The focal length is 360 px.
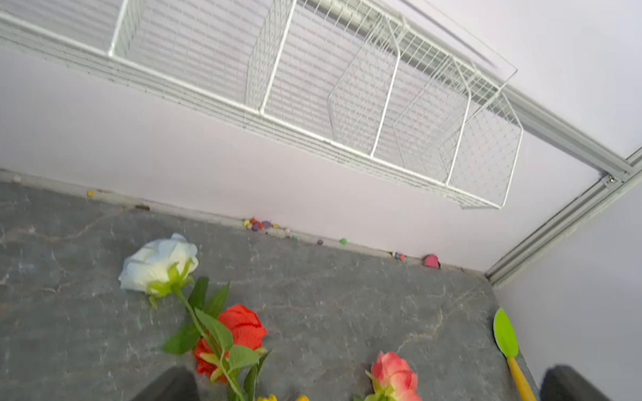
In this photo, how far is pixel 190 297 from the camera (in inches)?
20.11

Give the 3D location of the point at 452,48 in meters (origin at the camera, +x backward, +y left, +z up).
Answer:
(-0.453, -0.175, 0.189)

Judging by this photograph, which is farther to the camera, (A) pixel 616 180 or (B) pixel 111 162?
(A) pixel 616 180

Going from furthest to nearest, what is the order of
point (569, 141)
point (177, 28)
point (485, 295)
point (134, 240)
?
point (485, 295) > point (569, 141) > point (134, 240) > point (177, 28)

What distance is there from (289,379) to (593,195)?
0.72 metres

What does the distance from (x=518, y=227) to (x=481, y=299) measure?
0.18 meters

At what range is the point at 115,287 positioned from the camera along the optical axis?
48.3cm

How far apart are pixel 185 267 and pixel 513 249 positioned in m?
0.77

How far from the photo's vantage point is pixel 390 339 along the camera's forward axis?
0.63 meters

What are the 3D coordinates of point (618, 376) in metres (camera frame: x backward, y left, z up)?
(-0.642, -0.567, -0.314)

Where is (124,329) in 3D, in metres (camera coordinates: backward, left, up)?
(-0.459, 0.225, -0.139)

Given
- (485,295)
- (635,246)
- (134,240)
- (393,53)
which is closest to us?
(393,53)

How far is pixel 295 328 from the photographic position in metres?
0.56

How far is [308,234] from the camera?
71.3 cm

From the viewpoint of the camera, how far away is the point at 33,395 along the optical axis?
1.275 feet

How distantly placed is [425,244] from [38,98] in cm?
69.4

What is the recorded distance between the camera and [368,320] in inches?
24.86

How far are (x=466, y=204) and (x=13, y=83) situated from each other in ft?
1.88

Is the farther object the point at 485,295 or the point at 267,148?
the point at 485,295

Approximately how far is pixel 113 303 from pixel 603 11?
727mm

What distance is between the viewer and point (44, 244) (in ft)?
1.56

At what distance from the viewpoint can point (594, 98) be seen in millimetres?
550

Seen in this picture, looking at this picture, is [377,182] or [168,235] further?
[377,182]
